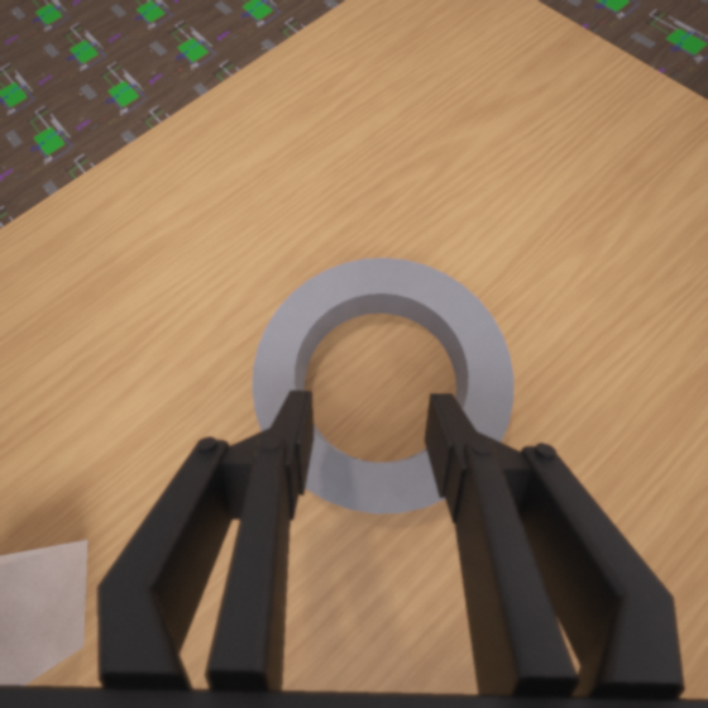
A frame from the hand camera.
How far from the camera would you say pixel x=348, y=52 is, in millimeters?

242mm

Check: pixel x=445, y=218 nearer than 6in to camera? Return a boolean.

false

